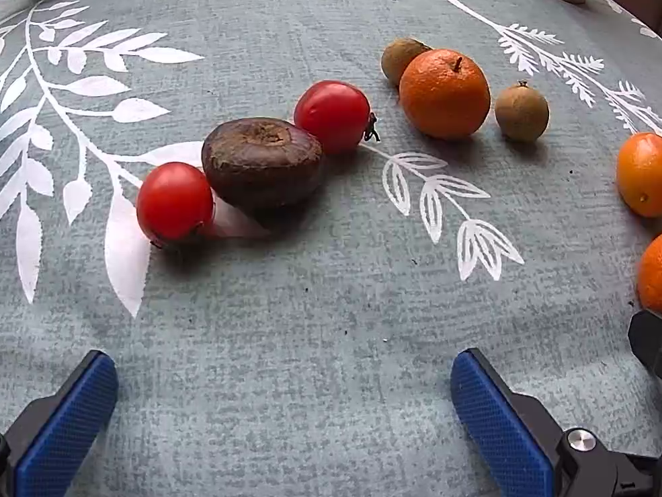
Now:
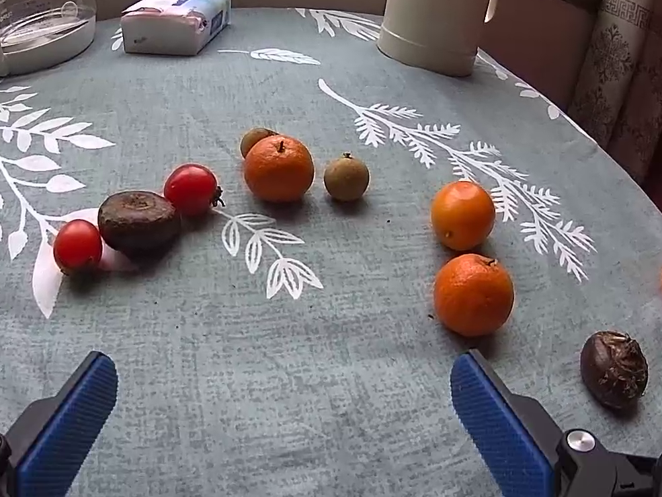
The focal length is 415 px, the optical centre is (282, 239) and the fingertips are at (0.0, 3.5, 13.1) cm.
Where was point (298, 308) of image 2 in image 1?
[501, 294]
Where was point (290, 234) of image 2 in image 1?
[470, 184]
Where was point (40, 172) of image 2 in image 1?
[102, 97]
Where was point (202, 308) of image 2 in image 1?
[377, 297]
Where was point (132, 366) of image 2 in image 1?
[285, 400]
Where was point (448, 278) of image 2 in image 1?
out of view
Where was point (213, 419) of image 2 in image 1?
[418, 474]
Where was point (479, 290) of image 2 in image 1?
out of view
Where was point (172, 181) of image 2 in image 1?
[309, 105]
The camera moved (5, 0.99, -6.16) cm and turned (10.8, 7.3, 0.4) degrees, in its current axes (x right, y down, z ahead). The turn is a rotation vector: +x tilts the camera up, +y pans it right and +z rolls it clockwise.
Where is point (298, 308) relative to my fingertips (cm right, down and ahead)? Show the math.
Same point in image 1: (501, 294)
Lens distortion: too large to triangulate
Depth by eye ≈ 18.8 cm
Right of the camera = (x − centre x) × depth ÷ focal length = (298 − 282) × 18.8 ÷ 415 = 0.7 cm
Down from the camera = (y − centre y) × depth ÷ focal length = (308 − 239) × 18.8 ÷ 415 = 3.1 cm
From the fingertips = (right, down, depth) − fingertips = (0.7, 3.1, 18.8) − (0.0, 3.5, 13.1) = (0.7, -0.4, 5.7) cm
Between the fingers? no
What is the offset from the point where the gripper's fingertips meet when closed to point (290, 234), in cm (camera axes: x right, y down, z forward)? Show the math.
Same point in image 1: (470, 184)
Lens distortion: too large to triangulate
Depth by eye ≈ 22.2 cm
Right of the camera = (x − centre x) × depth ÷ focal length = (290 − 282) × 22.2 ÷ 415 = 0.4 cm
Down from the camera = (y − centre y) × depth ÷ focal length = (234 − 239) × 22.2 ÷ 415 = -0.3 cm
From the fingertips = (right, down, depth) − fingertips = (0.4, -0.3, 22.2) − (0.0, 3.5, 13.1) = (0.4, -3.8, 9.1) cm
Between the fingers? no
